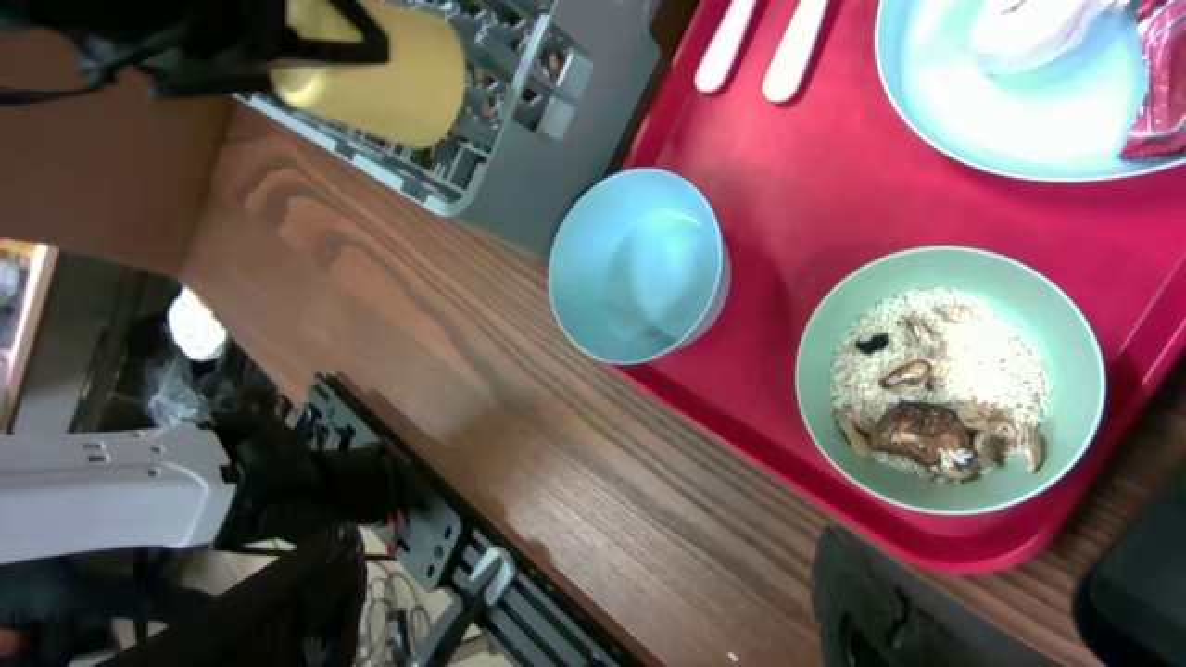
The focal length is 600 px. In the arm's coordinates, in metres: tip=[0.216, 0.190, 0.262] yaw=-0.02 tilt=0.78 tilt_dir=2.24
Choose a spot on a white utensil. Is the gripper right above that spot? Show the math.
White utensil: pixel (714, 67)
Spot straight below the gripper: (838, 466)
Offset right in the picture ~ -0.070 m
Offset up in the picture ~ 0.247 m
Picture right, in the arm's axes = (cos(yaw), sin(yaw)) = (cos(-0.02), sin(-0.02)) = (1.000, -0.020)
Picture up, in the arm's axes = (-sin(yaw), cos(yaw)) = (0.020, 1.000)
Move = offset right * picture right + offset up * picture up = -0.070 * (1.000, -0.020) + 0.247 * (0.020, 1.000) = (-0.065, 0.248) m
Goal = tip + move = (0.216, 0.190) + (-0.065, 0.248) = (0.151, 0.438) m
Length of the move = sqrt((-0.065)**2 + 0.248**2) = 0.256 m
Lined up (within 0.02 m)? 0.256 >= 0.02, so no
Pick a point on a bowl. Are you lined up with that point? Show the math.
Bowl: pixel (970, 269)
Spot straight below the gripper: (838, 466)
Offset right in the picture ~ 0.059 m
Offset up in the picture ~ 0.091 m
Picture right, in the arm's axes = (cos(yaw), sin(yaw)) = (cos(-0.02), sin(-0.02)) = (1.000, -0.020)
Picture up, in the arm's axes = (-sin(yaw), cos(yaw)) = (0.020, 1.000)
Move = offset right * picture right + offset up * picture up = 0.059 * (1.000, -0.020) + 0.091 * (0.020, 1.000) = (0.061, 0.090) m
Goal = tip + move = (0.216, 0.190) + (0.061, 0.090) = (0.277, 0.280) m
Length of the move = sqrt(0.061**2 + 0.090**2) = 0.109 m
Lined up (within 0.02 m)? 0.109 >= 0.02, so no
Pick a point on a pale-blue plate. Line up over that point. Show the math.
Pale-blue plate: pixel (1031, 126)
Spot straight below the gripper: (838, 466)
Offset right in the picture ~ 0.090 m
Offset up in the picture ~ 0.165 m
Picture right, in the arm's axes = (cos(yaw), sin(yaw)) = (cos(-0.02), sin(-0.02)) = (1.000, -0.020)
Picture up, in the arm's axes = (-sin(yaw), cos(yaw)) = (0.020, 1.000)
Move = offset right * picture right + offset up * picture up = 0.090 * (1.000, -0.020) + 0.165 * (0.020, 1.000) = (0.093, 0.163) m
Goal = tip + move = (0.216, 0.190) + (0.093, 0.163) = (0.309, 0.353) m
Length of the move = sqrt(0.093**2 + 0.163**2) = 0.188 m
Lined up before the move (within 0.02 m)? 0.188 >= 0.02, so no
